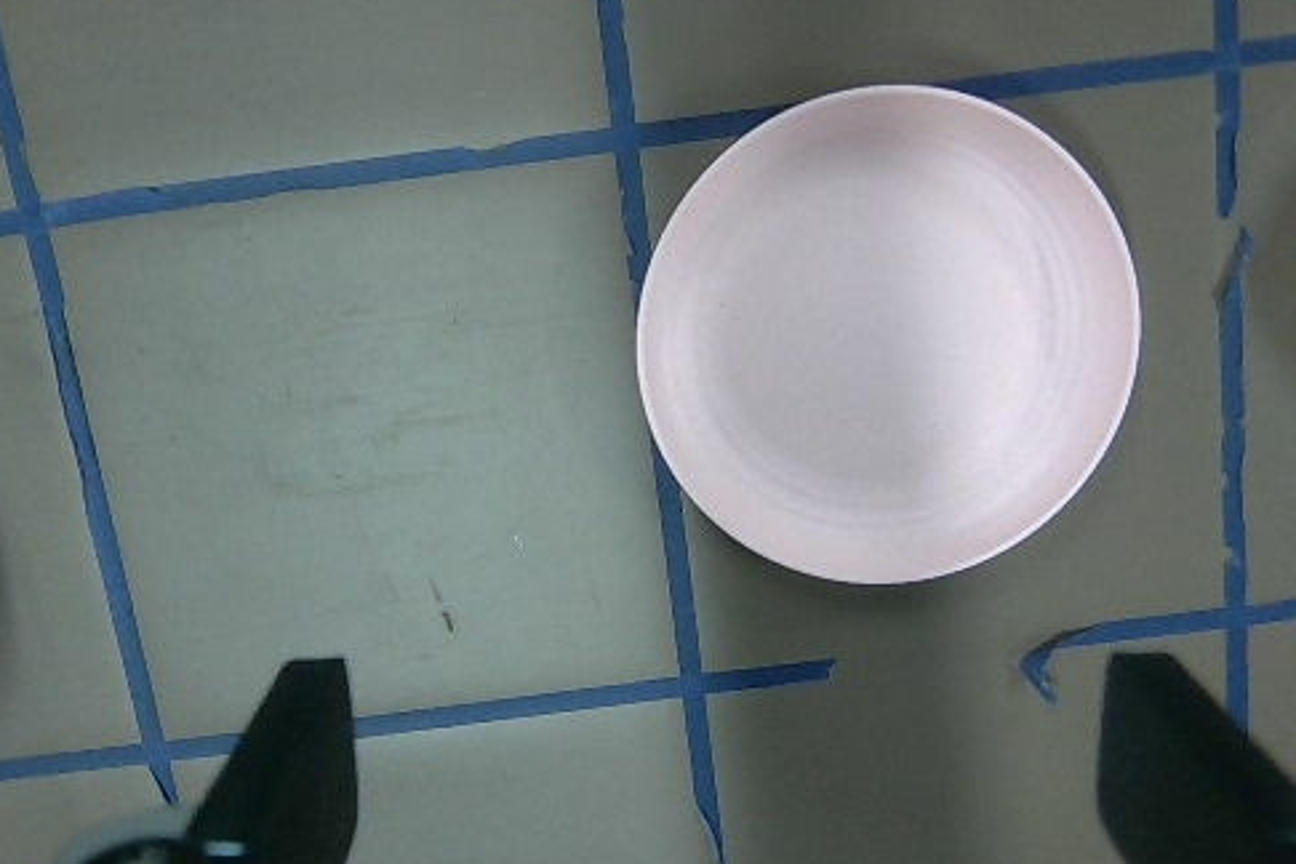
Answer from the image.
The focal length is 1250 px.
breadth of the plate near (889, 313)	7.7 in.
